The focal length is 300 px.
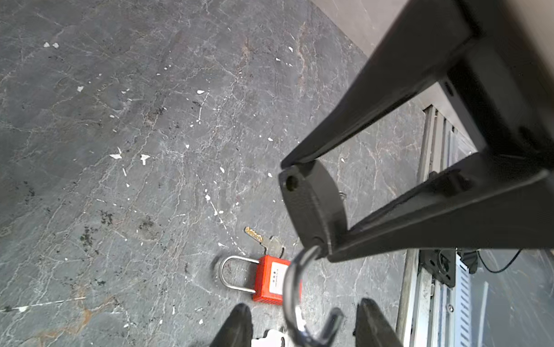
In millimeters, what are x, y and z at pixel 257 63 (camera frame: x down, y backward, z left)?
(-159, -463, 28)

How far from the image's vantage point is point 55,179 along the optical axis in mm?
279

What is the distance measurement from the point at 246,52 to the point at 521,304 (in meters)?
0.64

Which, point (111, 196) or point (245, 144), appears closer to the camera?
point (111, 196)

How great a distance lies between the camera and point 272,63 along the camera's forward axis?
48.1 centimetres

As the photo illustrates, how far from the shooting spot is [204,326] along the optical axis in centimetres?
28.8

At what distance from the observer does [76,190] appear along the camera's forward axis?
283 millimetres

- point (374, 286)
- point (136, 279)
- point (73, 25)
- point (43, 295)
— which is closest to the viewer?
point (43, 295)

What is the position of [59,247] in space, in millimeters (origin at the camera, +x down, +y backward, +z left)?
(53, -262, 169)

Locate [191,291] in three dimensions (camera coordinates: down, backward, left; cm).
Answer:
(9.9, -29.4, 7.5)

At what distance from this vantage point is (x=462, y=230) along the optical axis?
86 mm

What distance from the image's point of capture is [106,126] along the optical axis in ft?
1.04

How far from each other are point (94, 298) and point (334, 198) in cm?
23.0

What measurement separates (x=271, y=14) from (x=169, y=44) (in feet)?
0.72

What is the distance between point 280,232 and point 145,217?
0.14 meters

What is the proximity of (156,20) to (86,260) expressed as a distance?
28.5 centimetres

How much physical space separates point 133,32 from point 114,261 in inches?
9.98

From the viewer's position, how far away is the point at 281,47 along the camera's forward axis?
51.0 cm

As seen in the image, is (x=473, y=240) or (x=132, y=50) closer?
(x=473, y=240)

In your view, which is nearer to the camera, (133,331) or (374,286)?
(133,331)

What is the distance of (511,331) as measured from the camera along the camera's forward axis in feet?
1.62

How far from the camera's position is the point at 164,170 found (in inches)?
12.88

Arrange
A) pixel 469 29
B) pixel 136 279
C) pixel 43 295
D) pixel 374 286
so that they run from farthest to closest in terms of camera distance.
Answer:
pixel 374 286 > pixel 136 279 > pixel 43 295 > pixel 469 29
